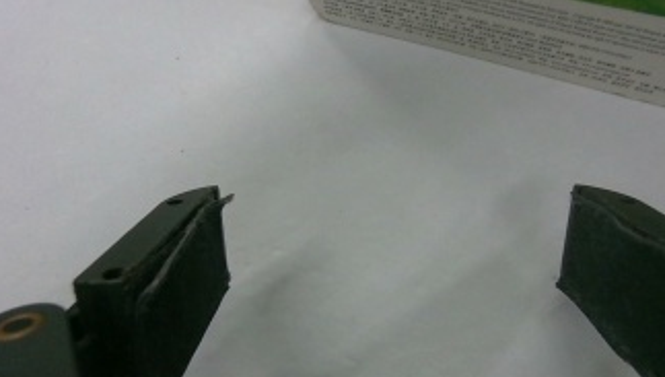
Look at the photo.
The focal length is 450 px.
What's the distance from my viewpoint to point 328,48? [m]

around 0.157 m

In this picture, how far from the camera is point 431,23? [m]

around 0.145 m

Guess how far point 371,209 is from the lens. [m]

around 0.127 m

